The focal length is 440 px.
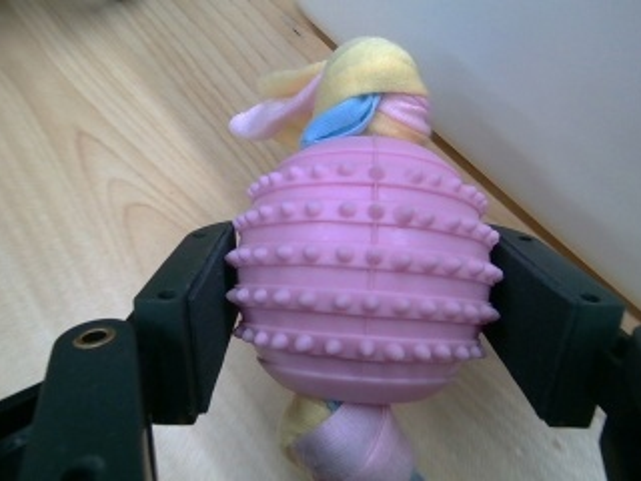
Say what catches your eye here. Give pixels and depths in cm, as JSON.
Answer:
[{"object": "pink studded rubber toy", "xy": [363, 273], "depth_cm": 7.5}]

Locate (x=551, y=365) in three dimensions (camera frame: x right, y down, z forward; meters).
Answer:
(0.041, 0.022, 0.077)

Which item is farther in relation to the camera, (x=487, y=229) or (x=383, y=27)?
(x=383, y=27)

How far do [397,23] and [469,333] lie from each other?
0.115 meters

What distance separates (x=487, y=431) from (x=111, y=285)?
0.136m

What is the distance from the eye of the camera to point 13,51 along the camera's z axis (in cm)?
20.8

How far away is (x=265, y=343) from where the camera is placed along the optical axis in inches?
3.14

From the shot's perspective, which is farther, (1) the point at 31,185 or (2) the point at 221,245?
(1) the point at 31,185

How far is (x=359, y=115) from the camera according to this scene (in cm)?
9.2

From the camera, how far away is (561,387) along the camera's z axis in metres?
0.076

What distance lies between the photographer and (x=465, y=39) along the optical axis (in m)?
0.131

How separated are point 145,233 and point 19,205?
0.055 meters

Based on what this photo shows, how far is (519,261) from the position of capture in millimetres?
88

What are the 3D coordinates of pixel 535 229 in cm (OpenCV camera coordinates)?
(7.9, -0.4, 16.0)

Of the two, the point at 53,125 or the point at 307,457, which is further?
the point at 53,125

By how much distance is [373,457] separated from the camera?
0.077 m

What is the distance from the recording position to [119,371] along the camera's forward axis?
0.061 meters
